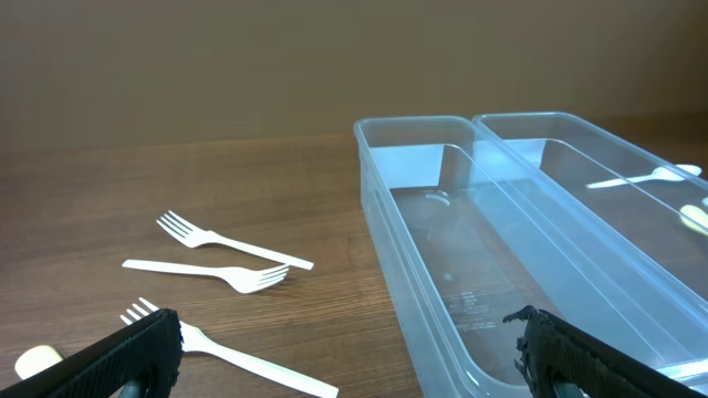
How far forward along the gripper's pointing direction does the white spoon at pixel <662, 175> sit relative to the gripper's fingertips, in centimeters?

22.9

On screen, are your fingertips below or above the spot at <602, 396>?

above

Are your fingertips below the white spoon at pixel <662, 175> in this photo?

yes

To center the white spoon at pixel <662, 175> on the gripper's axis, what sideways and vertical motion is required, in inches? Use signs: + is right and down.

+10.9, +1.9

